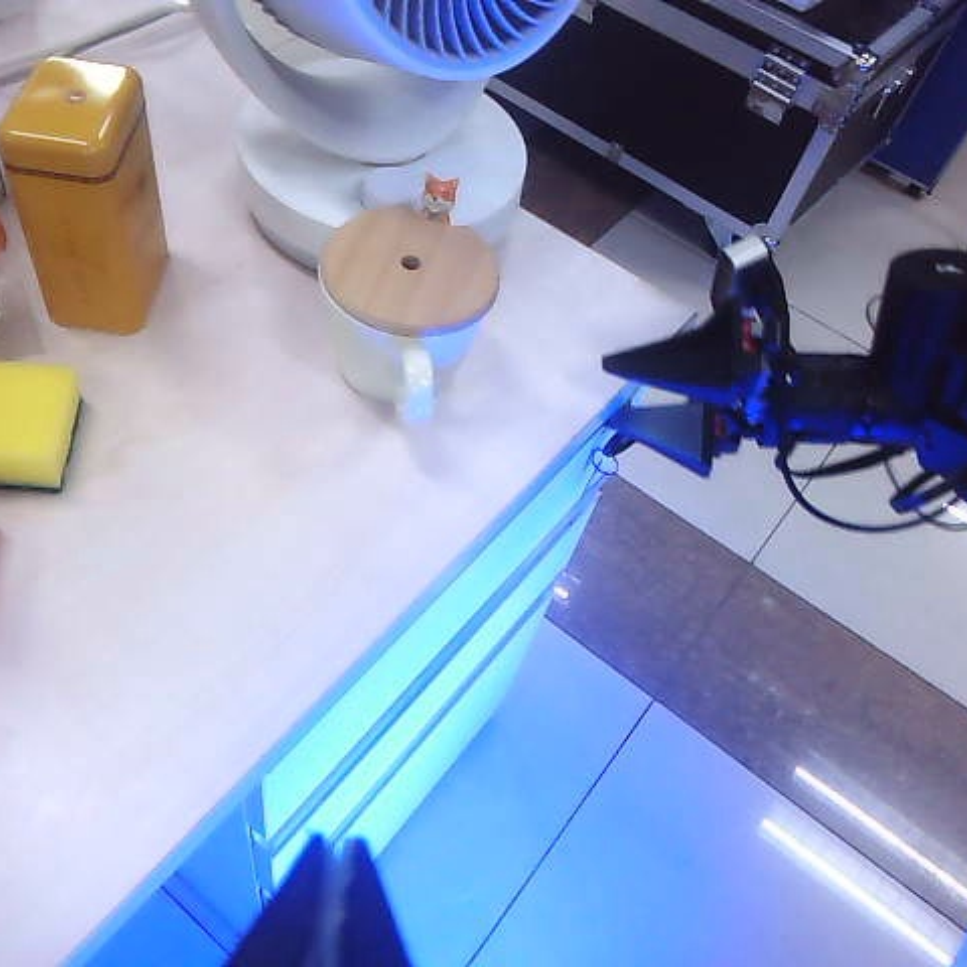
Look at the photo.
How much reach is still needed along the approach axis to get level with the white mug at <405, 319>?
roughly 42.0 cm
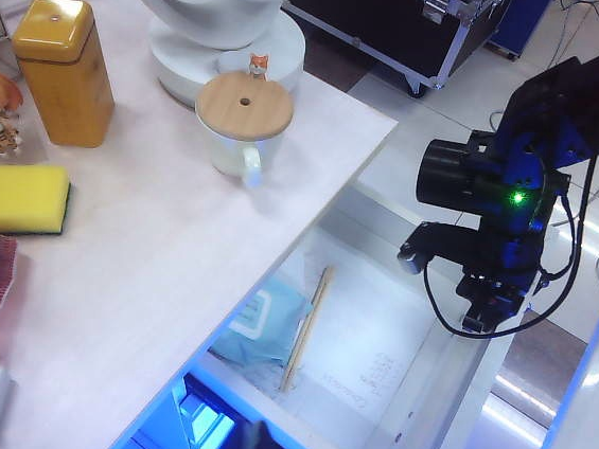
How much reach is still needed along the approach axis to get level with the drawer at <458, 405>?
roughly 27.8 cm
